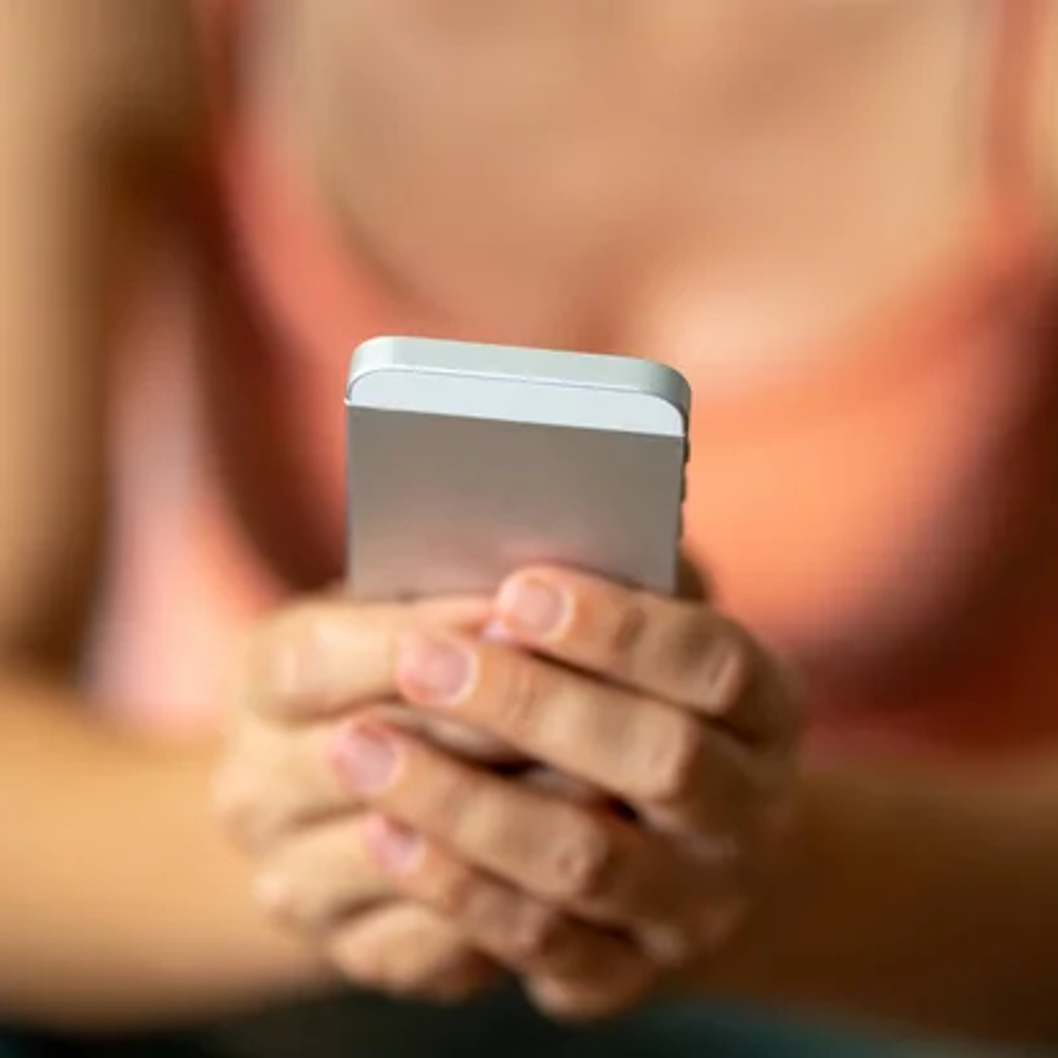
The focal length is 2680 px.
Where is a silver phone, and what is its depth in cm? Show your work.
Pixel: (509, 466)
Edge pixels: (350, 468), (684, 466)
Apparent size = √((684 − 350)² + (468 − 466)²) = 334 px
Physical size ≈ 5.8 cm
Depth = focal length × physical size ÷ apparent size = 2680 × 5.8 ÷ 334 = 46.5 cm
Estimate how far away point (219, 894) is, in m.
0.64
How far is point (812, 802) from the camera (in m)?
0.63
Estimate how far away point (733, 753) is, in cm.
52.4
